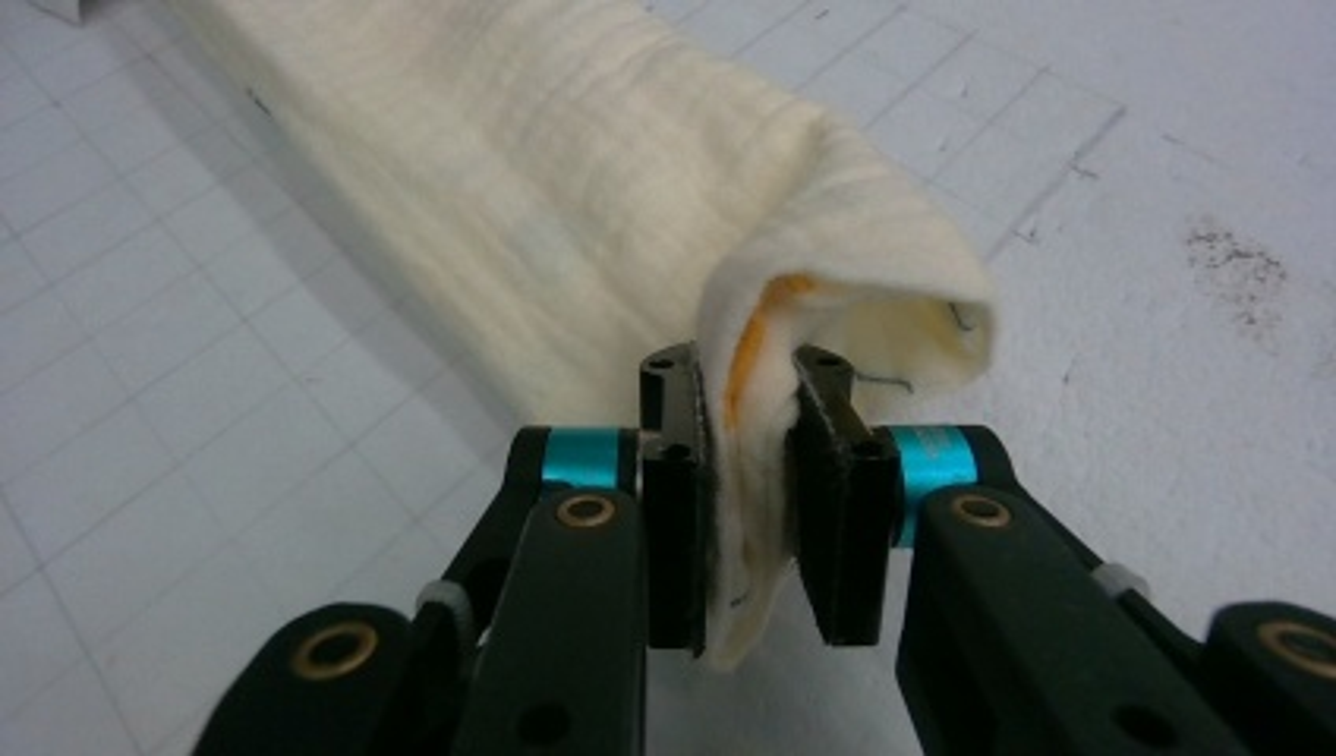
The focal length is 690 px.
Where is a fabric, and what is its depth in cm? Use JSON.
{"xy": [619, 206], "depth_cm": 11.5}
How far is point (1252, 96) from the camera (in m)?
0.15
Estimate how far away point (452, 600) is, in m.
0.06
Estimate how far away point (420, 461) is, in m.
0.12
